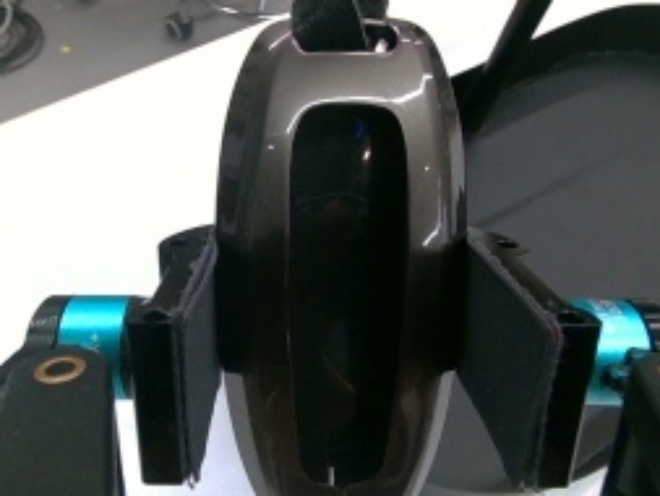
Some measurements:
Q1. Can you estimate how far the spot at pixel [186, 97] is from the spot at pixel [653, 385]?
1) 463 mm
2) 752 mm
3) 285 mm
A1. 3) 285 mm

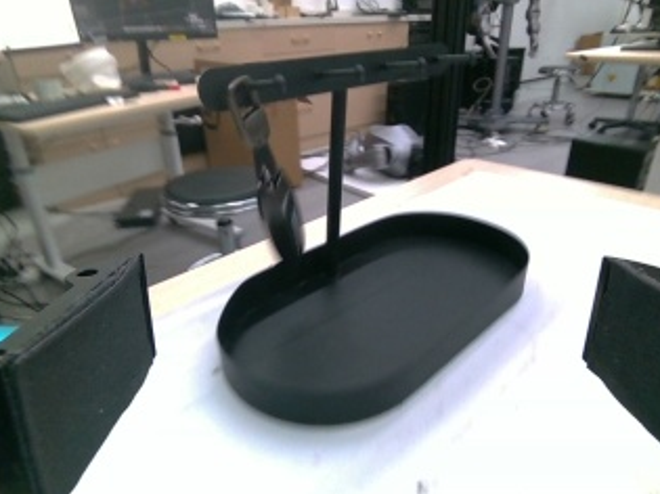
Q2. Can you estimate how far the oval tray seen at [382, 344] is from the spot at pixel [55, 268]?
1) 1687 mm
2) 840 mm
3) 1190 mm
4) 2390 mm
A2. 1) 1687 mm

